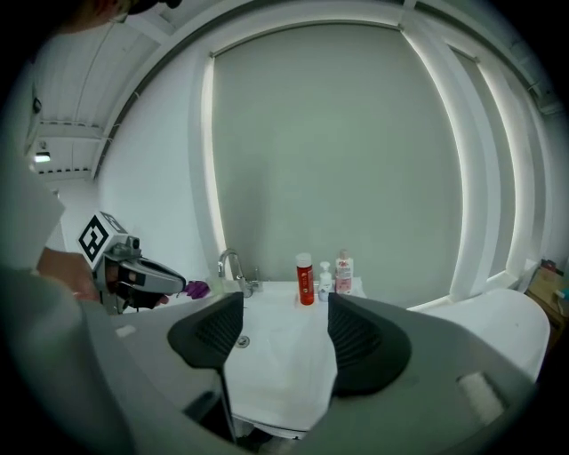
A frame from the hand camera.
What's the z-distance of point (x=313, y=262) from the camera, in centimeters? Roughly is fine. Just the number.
69
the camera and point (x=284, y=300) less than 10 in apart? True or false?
false
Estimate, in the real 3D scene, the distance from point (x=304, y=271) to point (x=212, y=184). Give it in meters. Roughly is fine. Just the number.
0.70
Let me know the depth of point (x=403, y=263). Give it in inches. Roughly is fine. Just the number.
23
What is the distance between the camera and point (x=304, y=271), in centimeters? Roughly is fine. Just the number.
46
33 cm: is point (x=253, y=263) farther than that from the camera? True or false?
true
